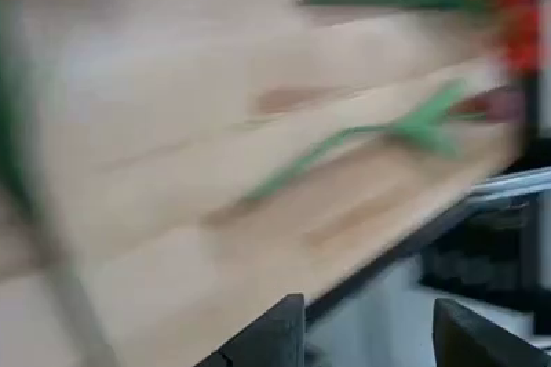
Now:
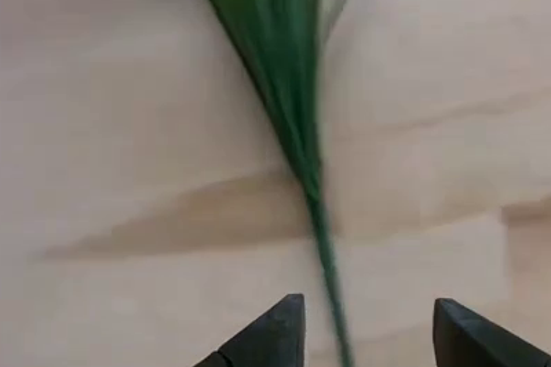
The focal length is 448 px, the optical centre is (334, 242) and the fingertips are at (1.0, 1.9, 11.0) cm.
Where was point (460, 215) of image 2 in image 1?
[171, 227]
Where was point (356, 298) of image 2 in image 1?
[106, 309]
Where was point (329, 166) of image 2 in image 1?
[58, 200]
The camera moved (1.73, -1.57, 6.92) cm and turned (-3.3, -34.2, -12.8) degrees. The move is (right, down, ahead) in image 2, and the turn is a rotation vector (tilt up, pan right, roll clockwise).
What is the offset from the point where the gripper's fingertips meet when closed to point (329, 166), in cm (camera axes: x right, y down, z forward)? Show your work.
Same point in image 1: (58, 200)
Lens distortion: small, but the shift is too small to rely on once the turn is undone
Depth by eye ≈ 17.5 cm
Right of the camera = (x - centre x) × depth / focal length = (329 - 334) × 17.5 / 448 = -0.2 cm
Down from the camera = (y - centre y) × depth / focal length = (166 - 242) × 17.5 / 448 = -3.0 cm
Offset = (right, down, depth) - fingertips = (-0.2, -3.0, 17.5) - (1.0, 1.9, 11.0) = (-1.2, -4.9, 6.5) cm
Between the fingers? no
